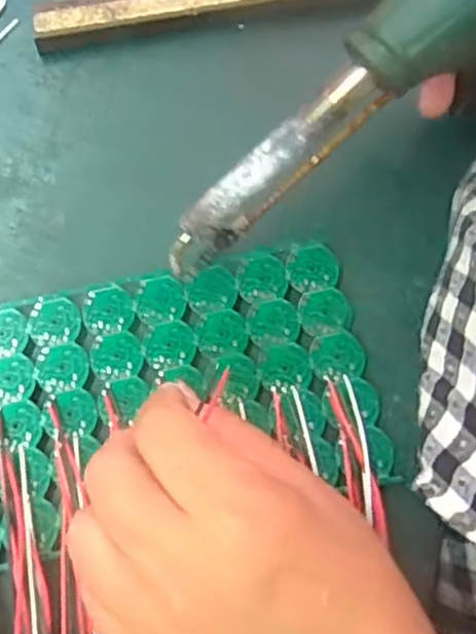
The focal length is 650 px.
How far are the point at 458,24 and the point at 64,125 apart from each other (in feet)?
0.565

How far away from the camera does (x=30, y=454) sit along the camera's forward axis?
0.264m

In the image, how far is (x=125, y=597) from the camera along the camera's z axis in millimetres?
215

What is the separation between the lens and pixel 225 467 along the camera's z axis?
21.3 centimetres

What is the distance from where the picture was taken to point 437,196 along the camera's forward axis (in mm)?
302

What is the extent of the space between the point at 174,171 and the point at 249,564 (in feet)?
0.556

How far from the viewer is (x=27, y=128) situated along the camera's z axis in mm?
284

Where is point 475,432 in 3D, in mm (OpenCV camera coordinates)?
(74, 34, 234)

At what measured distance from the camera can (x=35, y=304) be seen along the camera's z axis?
27.0 centimetres

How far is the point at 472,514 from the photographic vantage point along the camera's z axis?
22.8 centimetres

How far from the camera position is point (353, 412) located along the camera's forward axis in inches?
10.97

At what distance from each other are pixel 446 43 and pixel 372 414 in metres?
0.147

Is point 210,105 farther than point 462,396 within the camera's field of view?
Yes

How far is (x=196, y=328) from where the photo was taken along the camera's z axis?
0.277m

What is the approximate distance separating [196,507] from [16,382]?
0.102m

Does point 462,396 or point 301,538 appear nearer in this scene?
point 301,538

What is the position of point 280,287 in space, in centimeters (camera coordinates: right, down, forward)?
(1.7, -1.4, 28.3)

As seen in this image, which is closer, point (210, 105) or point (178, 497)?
point (178, 497)

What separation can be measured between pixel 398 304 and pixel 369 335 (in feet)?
0.060

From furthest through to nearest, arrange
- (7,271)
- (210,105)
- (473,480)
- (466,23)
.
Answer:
1. (210,105)
2. (7,271)
3. (473,480)
4. (466,23)

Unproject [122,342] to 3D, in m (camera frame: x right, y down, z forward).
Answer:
(-0.048, 0.010, 0.273)

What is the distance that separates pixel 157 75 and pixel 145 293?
10.7 cm

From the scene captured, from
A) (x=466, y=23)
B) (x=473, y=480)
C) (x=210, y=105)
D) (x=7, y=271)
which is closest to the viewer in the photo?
(x=466, y=23)
